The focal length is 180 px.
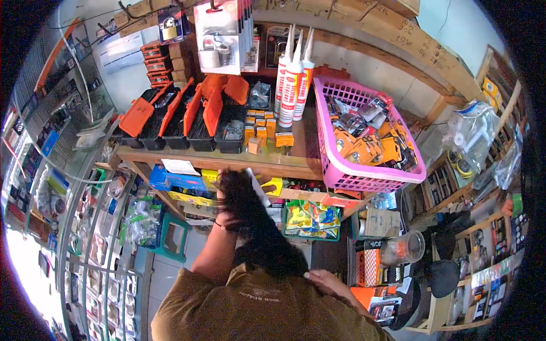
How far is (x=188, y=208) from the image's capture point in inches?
36.85

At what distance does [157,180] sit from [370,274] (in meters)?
1.08

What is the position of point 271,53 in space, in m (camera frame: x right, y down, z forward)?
(0.018, -0.462, 0.560)

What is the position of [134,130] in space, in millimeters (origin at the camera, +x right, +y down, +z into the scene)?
(-405, -132, 413)

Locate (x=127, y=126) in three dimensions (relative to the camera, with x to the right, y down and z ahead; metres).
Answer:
(-0.420, -0.142, 0.388)

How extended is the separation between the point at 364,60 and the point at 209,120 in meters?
0.63

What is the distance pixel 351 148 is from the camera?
474mm

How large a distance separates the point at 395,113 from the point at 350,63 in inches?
10.54

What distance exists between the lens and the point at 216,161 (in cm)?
49.7

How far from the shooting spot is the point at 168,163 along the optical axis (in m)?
0.50

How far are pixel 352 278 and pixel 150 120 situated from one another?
112.2 centimetres

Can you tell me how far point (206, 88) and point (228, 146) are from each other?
0.18 m

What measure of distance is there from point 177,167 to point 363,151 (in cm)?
57.3

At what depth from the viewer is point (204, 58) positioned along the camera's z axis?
0.635 ft

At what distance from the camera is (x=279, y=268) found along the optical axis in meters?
0.38

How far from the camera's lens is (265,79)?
58.6cm

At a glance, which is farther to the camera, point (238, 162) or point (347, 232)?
point (347, 232)

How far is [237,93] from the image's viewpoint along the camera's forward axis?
515mm

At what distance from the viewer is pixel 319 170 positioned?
0.50m

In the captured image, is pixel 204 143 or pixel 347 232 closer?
pixel 204 143
